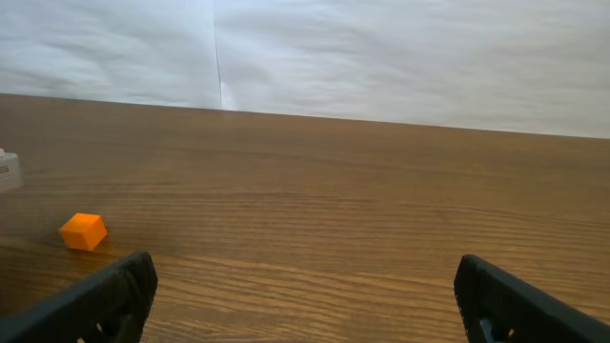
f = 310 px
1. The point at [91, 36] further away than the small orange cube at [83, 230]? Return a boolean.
True
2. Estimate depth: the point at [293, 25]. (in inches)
21.4 inches
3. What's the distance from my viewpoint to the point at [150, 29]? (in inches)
22.5 inches
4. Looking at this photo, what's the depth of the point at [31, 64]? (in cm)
63.3 centimeters
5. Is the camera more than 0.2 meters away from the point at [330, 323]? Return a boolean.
True
